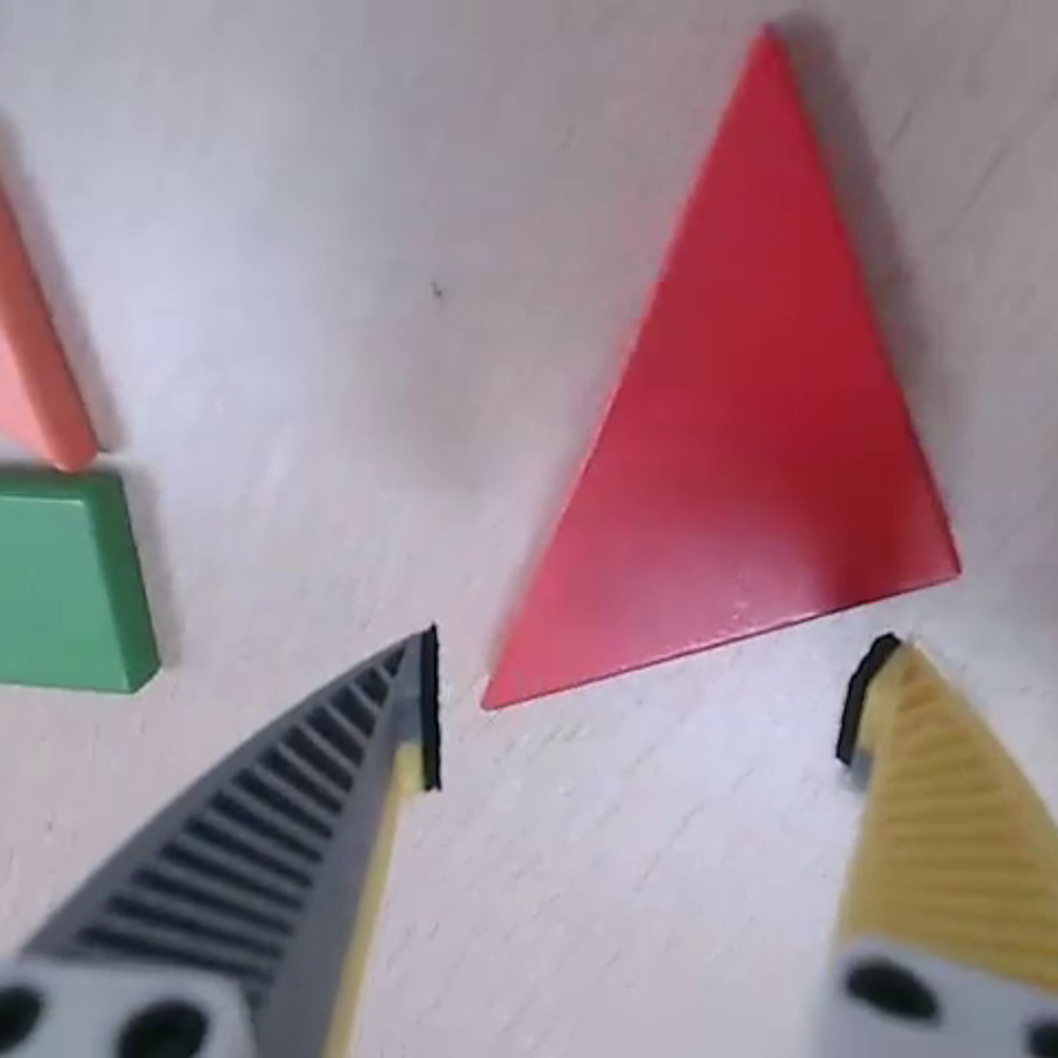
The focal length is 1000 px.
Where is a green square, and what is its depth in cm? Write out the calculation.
Position in the image: (27, 578)
Edge pixels: (4, 463), (51, 685)
Span in the image = √((51 - 4)² + (685 - 463)²) = 227 px
True span ≈ 3.7 cm
Distance from the camera = focal length × true span / span in the image = 1000 × 3.7 / 227 = 16.3 cm
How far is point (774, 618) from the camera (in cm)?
13.3
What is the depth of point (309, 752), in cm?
10.3
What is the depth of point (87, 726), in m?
0.18
